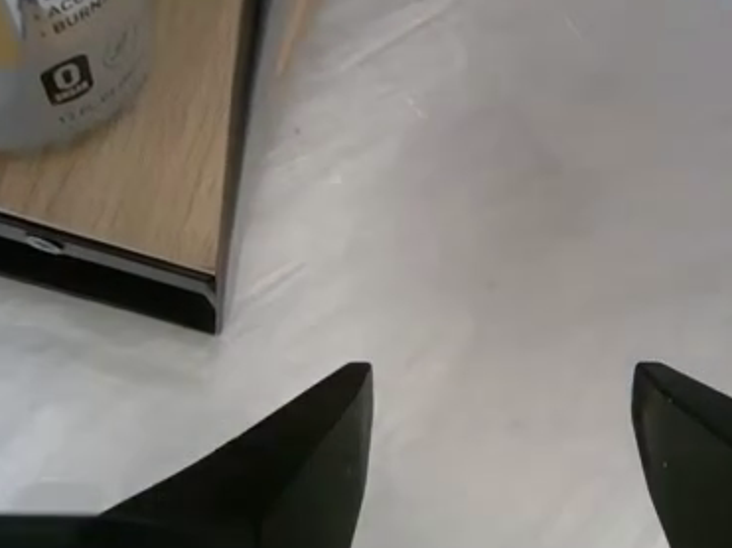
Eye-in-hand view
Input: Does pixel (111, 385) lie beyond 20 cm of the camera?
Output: no
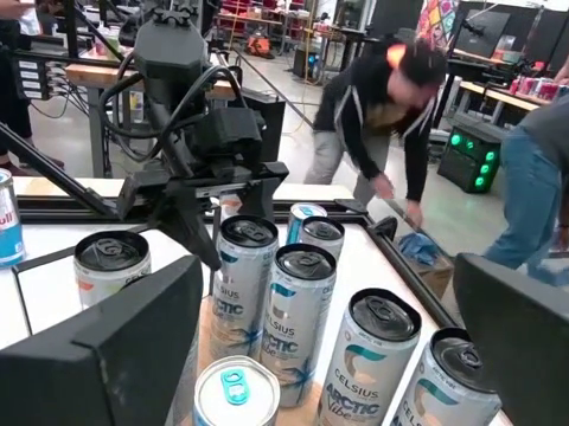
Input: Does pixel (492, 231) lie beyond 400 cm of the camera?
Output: no
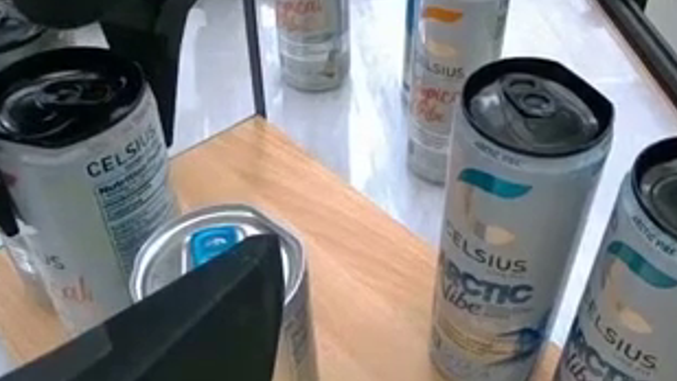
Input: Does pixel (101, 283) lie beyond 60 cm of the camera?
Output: no
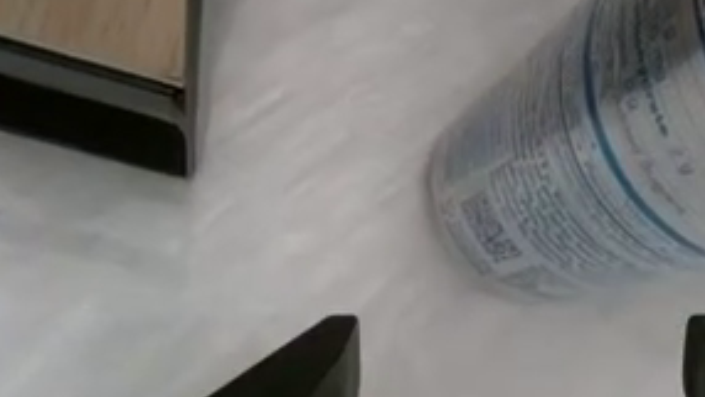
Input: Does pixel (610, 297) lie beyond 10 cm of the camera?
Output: yes
